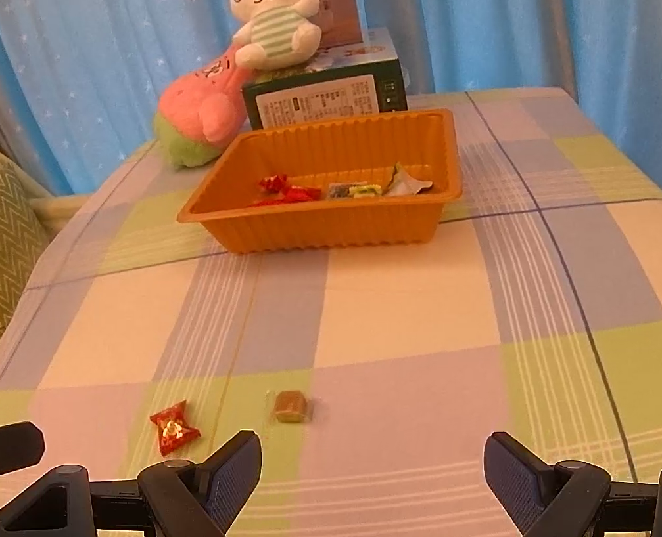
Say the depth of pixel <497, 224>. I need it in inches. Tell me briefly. Around 18.4 inches.
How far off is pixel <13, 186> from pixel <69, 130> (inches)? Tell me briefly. It comes to 9.1 inches.
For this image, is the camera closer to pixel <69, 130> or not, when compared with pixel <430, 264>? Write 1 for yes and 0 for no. 0
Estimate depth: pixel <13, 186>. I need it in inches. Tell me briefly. Its depth is about 46.9 inches.
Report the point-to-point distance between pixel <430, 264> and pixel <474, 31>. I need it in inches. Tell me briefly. I get 24.1 inches.
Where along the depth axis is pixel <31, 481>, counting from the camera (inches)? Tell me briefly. 13.1 inches.
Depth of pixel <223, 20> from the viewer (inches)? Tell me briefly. About 36.8 inches.
